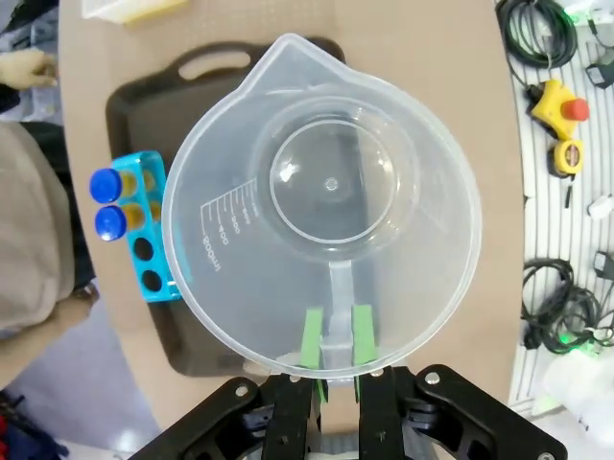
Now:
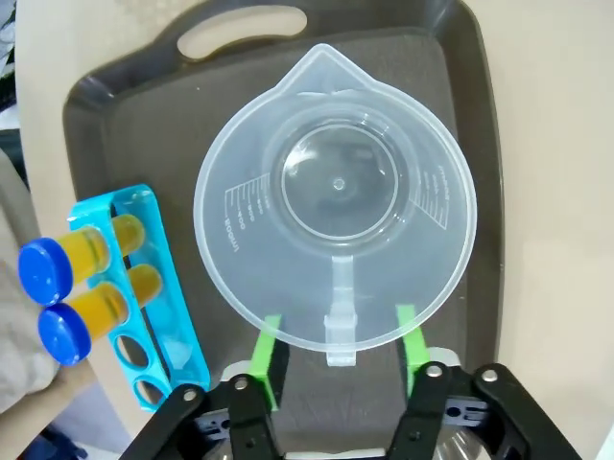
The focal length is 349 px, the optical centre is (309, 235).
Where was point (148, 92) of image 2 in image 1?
[159, 98]
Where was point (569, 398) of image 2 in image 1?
[459, 311]
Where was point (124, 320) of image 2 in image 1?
[142, 227]
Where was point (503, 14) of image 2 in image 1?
[370, 45]
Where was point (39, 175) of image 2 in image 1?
[78, 150]
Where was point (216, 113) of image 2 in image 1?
[200, 111]
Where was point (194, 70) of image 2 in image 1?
[188, 86]
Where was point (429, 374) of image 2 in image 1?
on the gripper
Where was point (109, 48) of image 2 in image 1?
[134, 70]
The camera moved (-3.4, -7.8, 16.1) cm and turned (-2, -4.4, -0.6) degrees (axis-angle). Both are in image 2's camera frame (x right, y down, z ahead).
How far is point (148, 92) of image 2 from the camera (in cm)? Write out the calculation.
In image 1: (159, 98)
Lens distortion: too large to triangulate
Depth: about 21.7 cm
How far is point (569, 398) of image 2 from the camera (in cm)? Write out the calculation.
In image 1: (459, 311)
Lens distortion: too large to triangulate
Depth: about 25.7 cm
